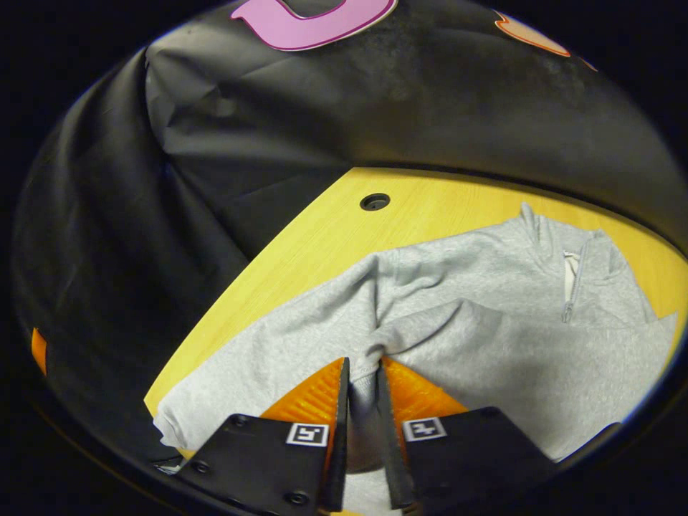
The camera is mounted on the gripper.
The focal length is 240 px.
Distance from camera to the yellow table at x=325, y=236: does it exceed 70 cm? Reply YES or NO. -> NO
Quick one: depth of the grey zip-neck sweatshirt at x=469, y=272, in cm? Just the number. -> 24
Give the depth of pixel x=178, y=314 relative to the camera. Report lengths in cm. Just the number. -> 76
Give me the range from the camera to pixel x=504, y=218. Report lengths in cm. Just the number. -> 28
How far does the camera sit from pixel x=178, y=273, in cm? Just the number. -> 71
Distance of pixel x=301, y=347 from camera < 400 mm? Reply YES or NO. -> YES
